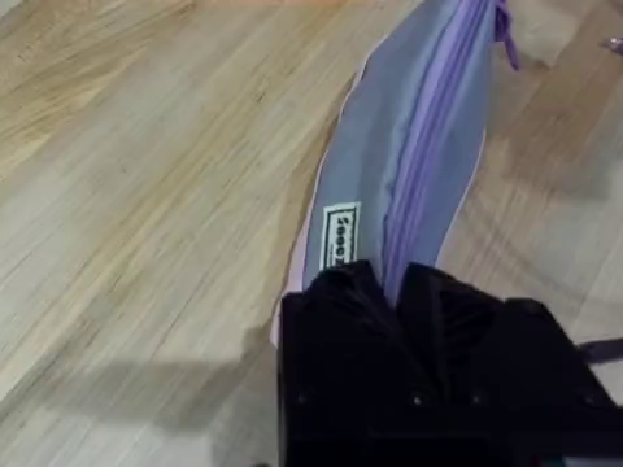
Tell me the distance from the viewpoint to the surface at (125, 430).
Around 232 millimeters
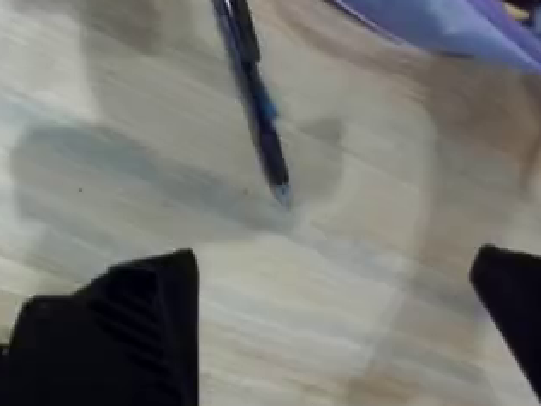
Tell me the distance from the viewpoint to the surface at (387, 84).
Around 395 millimeters
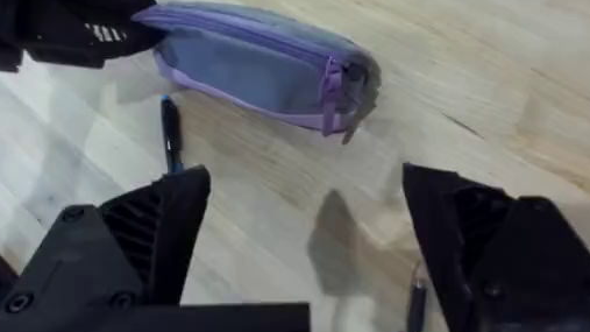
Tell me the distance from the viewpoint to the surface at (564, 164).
Around 315 millimeters
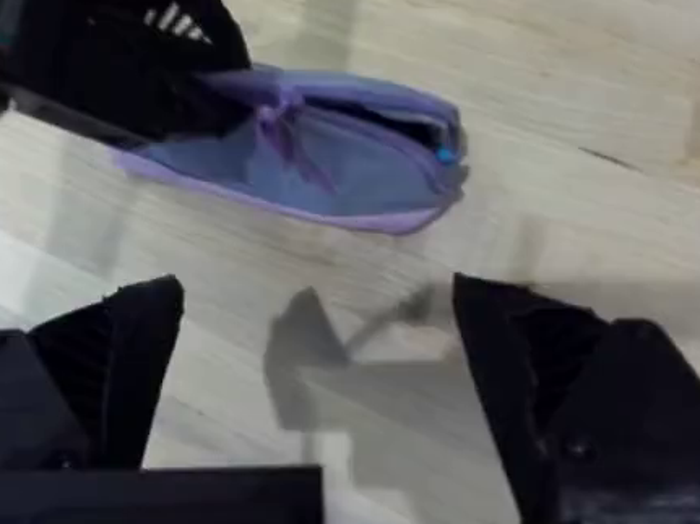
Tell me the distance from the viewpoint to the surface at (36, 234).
Around 391 millimeters
